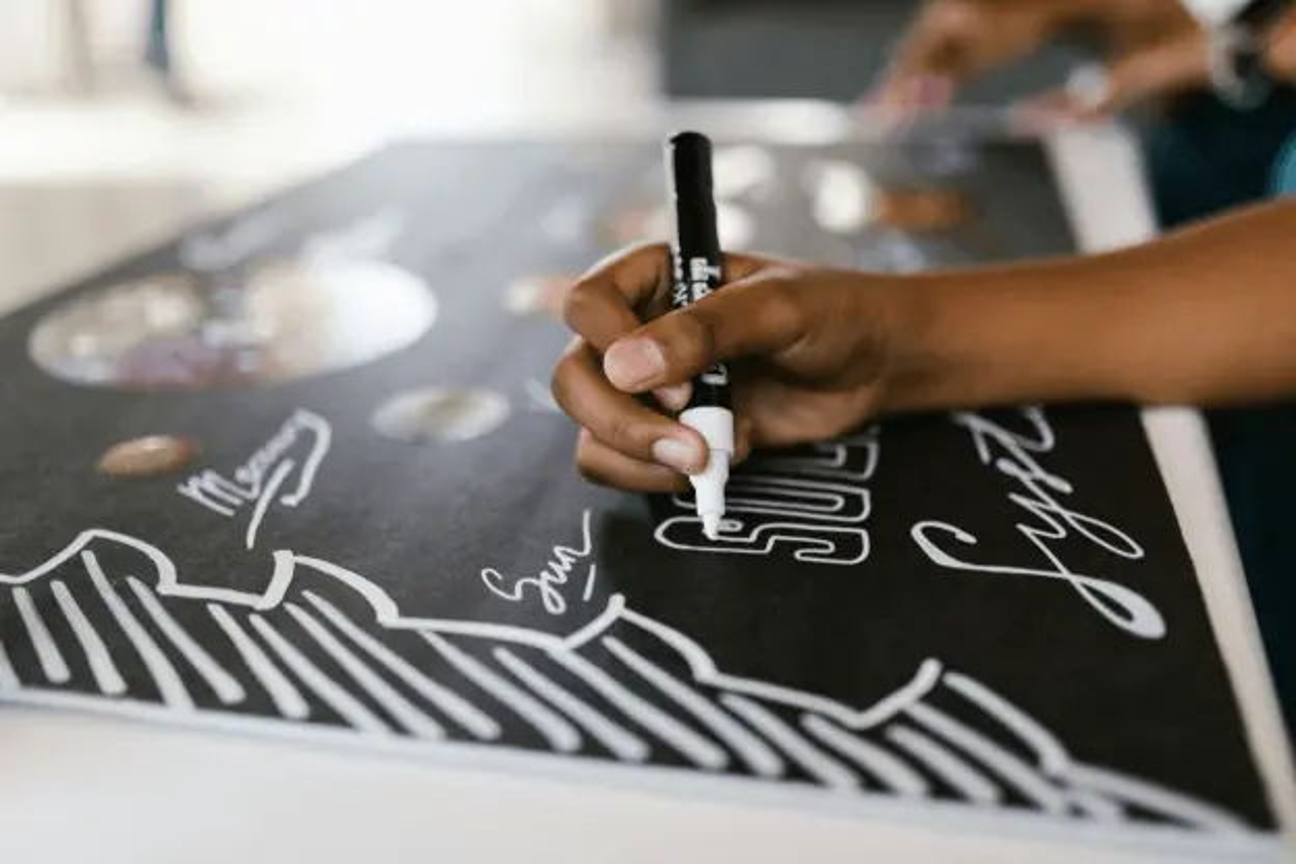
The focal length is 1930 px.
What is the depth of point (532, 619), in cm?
54.1
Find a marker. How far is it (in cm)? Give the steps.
Position in the image: (688, 291)
Opposite edges: (684, 133), (713, 536)
Apparent size = √((713 − 684)² + (536 − 133)²) = 404 px
True size ≈ 13.2 cm
Distance from the camera = focal length × true size ÷ apparent size = 1930 × 13.2 ÷ 404 = 63.1 cm
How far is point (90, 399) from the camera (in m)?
0.700
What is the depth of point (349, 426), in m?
0.672
